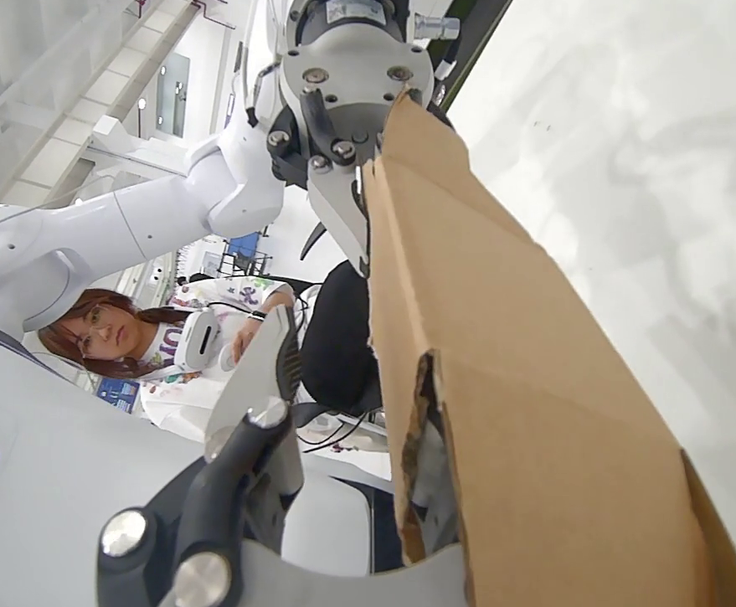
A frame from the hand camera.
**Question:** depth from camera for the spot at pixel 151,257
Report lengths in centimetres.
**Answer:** 45.5 centimetres

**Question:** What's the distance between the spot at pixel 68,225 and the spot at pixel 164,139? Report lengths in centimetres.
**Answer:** 609.4 centimetres

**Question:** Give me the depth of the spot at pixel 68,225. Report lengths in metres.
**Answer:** 0.403 metres

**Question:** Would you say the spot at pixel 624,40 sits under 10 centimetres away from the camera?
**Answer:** no

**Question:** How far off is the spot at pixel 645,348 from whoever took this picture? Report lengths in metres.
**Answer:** 0.236 metres

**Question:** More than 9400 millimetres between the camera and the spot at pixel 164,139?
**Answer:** no

